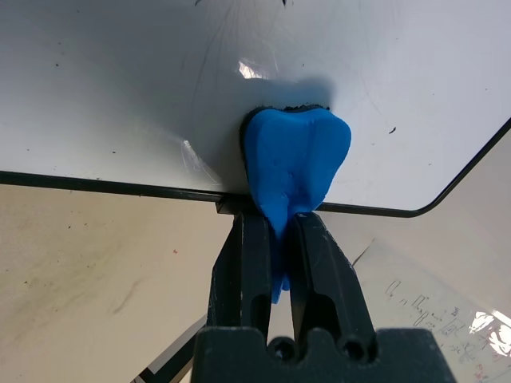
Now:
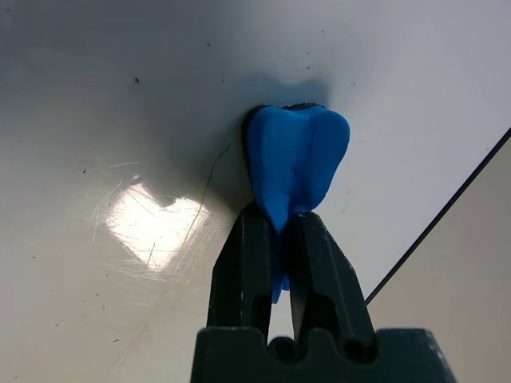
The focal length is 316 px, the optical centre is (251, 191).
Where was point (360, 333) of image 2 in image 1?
on the gripper
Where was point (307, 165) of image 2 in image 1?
moved
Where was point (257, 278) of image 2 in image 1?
on the gripper
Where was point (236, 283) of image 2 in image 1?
on the gripper
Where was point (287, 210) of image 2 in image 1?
moved
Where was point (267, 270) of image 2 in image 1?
on the gripper
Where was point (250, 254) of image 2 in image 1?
on the gripper
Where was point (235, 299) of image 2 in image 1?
on the gripper
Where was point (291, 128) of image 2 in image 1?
moved
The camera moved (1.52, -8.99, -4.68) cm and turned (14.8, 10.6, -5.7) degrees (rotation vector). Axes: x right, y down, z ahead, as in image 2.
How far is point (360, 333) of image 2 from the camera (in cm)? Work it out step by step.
Same point in image 1: it moves with the camera, so can't triangulate
Depth by eye ≈ 7.0 cm
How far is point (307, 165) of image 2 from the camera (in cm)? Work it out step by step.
Same point in image 1: it moved, so can't triangulate
Depth by eye ≈ 10.7 cm
